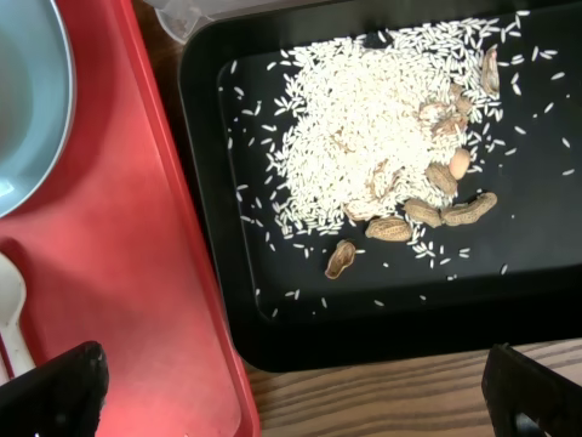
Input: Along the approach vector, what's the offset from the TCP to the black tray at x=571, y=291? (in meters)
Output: 0.131
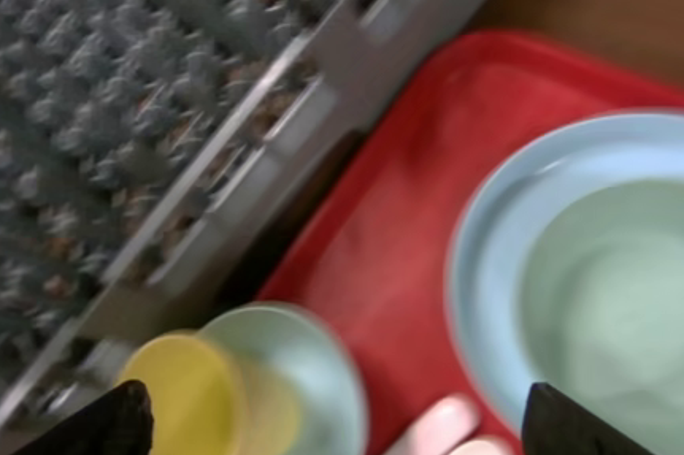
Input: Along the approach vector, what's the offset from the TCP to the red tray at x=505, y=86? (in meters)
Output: 0.254
